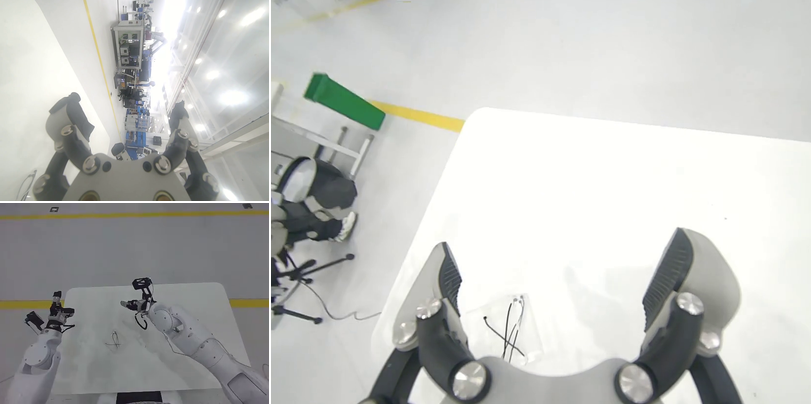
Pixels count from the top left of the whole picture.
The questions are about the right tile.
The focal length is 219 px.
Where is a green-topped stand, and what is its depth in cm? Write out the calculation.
Location: (346, 103)
Edges: (340, 113), (351, 91)
Apparent span = sqrt((351 - 340)^2 + (113 - 91)^2) = 25 px
Physical span ≈ 21.3 cm
Distance from the camera = focal length * physical span / apparent span = 219 * 21.3 / 25 = 186.6 cm
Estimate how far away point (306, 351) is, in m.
1.83
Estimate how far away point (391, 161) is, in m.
1.87
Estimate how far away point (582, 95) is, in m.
1.19
